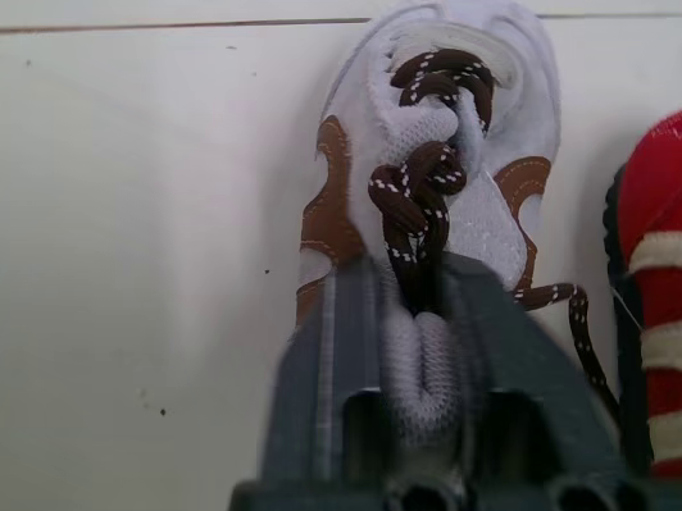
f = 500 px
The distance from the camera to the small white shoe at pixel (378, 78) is 10.6 centimetres.
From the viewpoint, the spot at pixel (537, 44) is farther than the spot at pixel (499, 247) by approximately 2.9 centimetres.
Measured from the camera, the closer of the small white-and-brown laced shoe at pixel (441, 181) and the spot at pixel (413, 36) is the small white-and-brown laced shoe at pixel (441, 181).
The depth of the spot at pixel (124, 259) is 13.2 centimetres.
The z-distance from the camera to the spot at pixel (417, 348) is 7.3 centimetres.
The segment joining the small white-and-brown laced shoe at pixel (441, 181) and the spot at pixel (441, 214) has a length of 0.6 centimetres.
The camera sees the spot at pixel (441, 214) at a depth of 8.7 centimetres.
